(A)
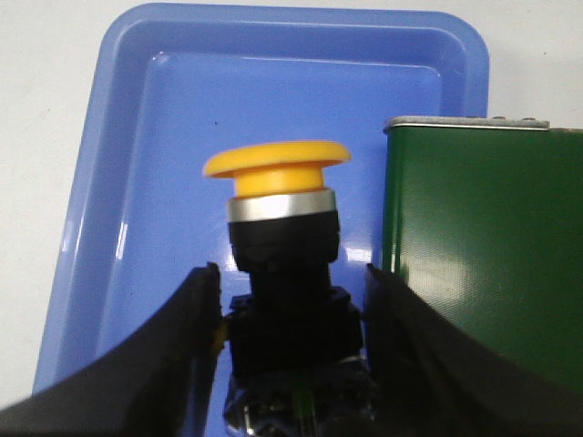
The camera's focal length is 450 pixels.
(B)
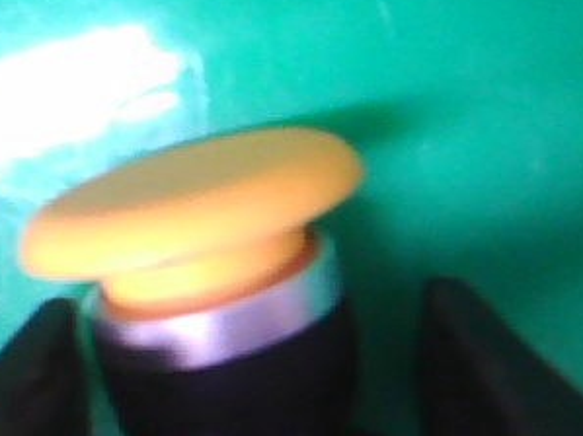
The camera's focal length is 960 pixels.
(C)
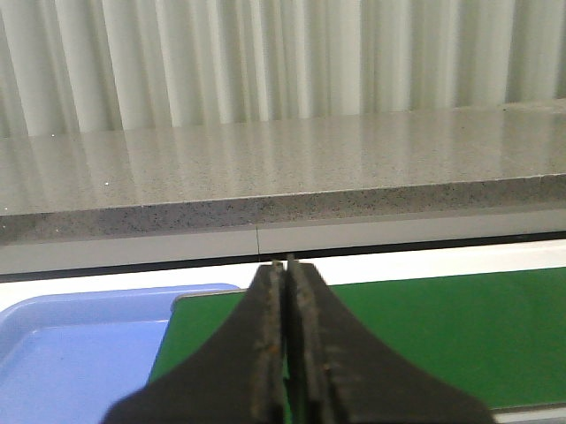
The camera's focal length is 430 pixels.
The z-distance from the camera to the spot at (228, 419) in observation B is 101mm.
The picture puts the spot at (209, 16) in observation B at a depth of 123mm.
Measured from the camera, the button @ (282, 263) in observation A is 111mm away.
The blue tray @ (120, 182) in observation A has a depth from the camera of 320mm.
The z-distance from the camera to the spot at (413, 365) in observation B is 96mm.
